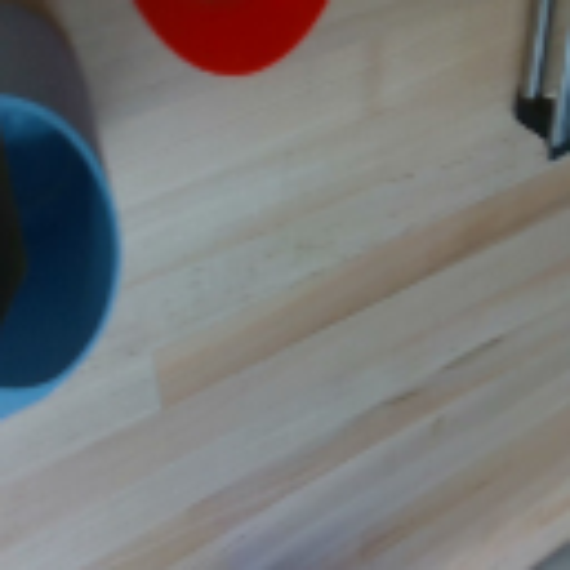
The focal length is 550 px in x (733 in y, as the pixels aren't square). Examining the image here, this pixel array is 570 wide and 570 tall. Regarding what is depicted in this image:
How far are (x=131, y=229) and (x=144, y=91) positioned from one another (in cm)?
5.7

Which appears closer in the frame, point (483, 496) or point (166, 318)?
point (166, 318)

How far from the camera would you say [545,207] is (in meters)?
0.435

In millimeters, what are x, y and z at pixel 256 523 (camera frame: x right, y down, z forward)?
(-23, 140, 429)

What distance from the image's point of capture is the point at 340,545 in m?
0.483

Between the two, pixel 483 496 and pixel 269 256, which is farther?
pixel 483 496

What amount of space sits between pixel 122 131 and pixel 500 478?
450 mm

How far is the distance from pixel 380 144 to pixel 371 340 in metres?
0.115

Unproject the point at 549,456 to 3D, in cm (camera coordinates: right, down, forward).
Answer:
(27.9, 13.7, 58.6)

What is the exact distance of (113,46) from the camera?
0.269m

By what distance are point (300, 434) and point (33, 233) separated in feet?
0.727

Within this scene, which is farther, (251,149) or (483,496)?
(483,496)

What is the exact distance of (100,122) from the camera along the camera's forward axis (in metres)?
0.278

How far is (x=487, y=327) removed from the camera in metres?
0.462

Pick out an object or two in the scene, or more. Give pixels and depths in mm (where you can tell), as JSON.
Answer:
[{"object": "blue mug", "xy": [46, 247], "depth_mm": 263}, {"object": "red bowl", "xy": [229, 28]}]

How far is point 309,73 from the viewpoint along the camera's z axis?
311mm

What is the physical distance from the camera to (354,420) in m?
0.432

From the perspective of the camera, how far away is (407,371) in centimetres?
43.7
